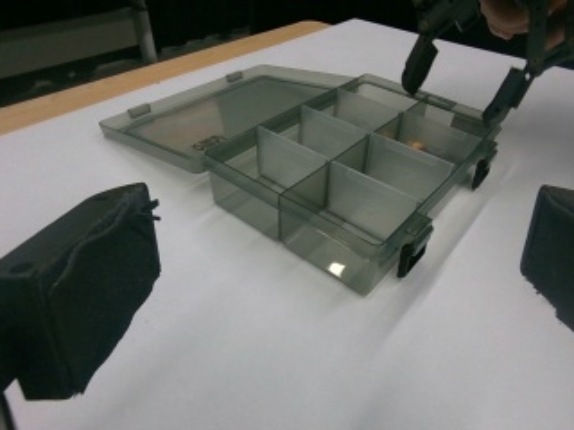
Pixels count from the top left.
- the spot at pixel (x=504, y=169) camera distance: 31.9 cm
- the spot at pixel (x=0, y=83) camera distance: 163.7 cm
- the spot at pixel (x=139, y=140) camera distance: 31.5 cm
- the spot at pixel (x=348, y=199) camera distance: 25.1 cm
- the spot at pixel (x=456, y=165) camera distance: 24.4 cm
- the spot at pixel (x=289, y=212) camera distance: 21.4 cm
